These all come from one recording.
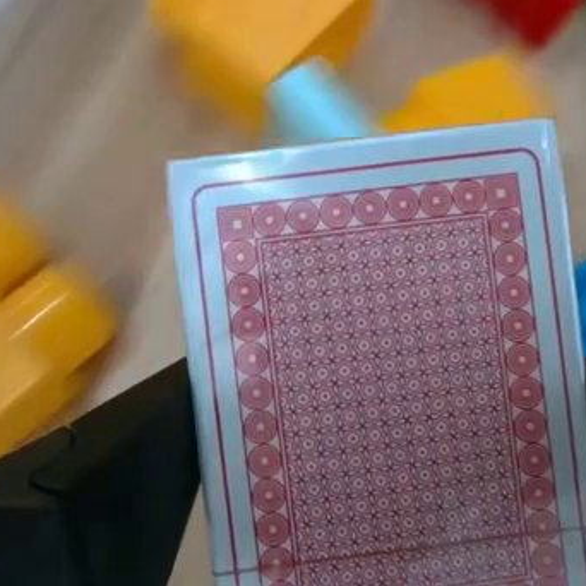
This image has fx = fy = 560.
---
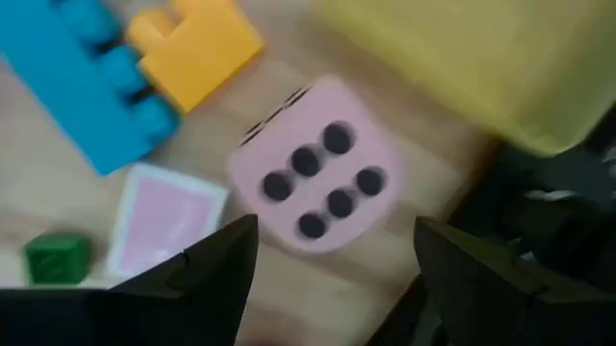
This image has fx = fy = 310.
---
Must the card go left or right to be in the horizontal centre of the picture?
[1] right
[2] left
[1] right
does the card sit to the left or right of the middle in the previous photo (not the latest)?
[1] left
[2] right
[2] right
